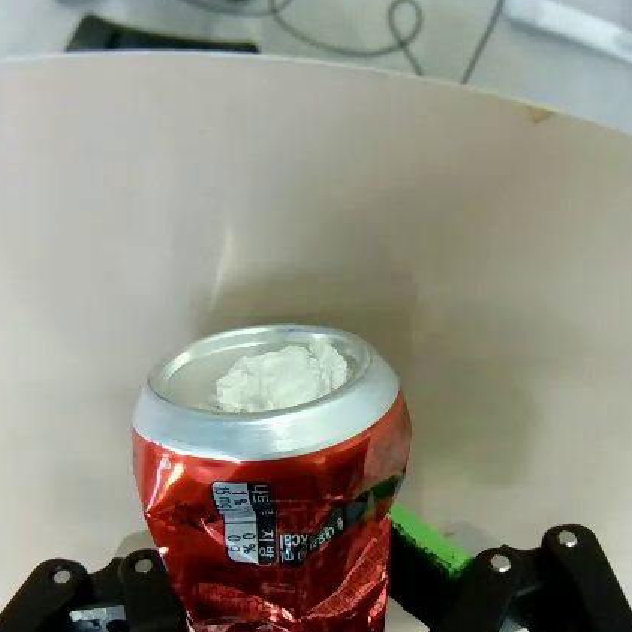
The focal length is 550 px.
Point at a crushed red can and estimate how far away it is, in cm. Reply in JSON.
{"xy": [265, 503], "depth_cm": 8.6}
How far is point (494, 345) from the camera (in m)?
0.128
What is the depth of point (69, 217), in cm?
11.6
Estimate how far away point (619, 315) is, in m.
0.121
